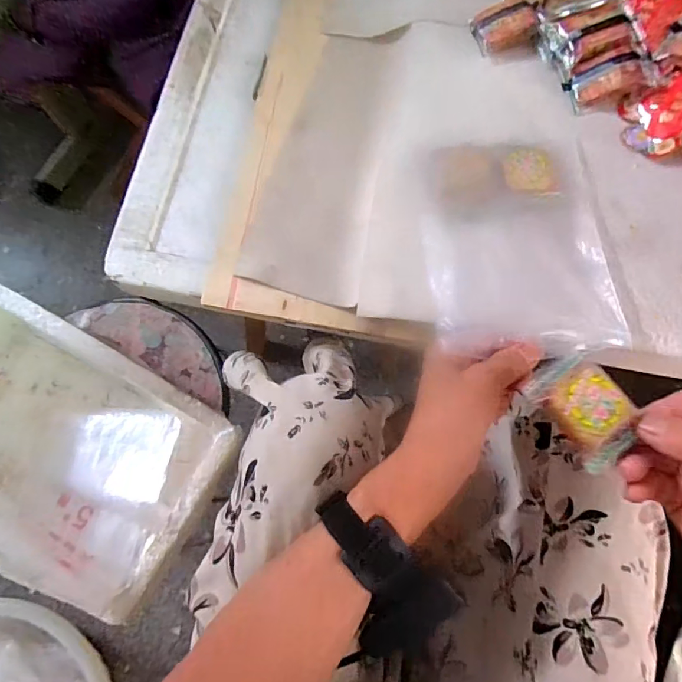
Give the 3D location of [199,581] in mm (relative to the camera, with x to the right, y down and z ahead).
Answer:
(-104, 177, 346)

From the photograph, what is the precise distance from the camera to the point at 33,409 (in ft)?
1.74

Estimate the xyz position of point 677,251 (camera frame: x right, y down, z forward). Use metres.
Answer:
(0.256, -0.068, 0.358)

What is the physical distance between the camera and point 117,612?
43.8 centimetres

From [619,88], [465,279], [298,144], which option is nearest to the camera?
[465,279]

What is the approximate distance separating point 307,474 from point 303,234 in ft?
0.72

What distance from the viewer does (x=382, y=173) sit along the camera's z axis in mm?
412

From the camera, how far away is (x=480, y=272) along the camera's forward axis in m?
0.34

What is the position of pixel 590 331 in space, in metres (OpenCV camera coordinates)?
(0.172, -0.006, 0.323)

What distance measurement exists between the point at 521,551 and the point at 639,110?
0.37 meters

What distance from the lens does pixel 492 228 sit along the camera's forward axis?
0.35 m

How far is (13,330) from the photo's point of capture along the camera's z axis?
0.56 m

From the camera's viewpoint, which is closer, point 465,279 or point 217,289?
point 465,279

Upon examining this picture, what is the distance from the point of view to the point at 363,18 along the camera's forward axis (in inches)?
19.09

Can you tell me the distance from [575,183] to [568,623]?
331 mm

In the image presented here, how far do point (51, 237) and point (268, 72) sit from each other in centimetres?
60.9

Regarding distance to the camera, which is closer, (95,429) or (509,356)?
(509,356)

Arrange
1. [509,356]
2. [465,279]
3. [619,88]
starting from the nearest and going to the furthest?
[509,356] < [465,279] < [619,88]

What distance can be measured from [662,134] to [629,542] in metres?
0.32

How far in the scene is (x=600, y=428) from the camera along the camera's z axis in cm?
26.9

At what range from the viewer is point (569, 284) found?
0.34m

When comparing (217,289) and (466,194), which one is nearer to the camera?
(466,194)

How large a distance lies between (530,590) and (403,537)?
0.13 meters
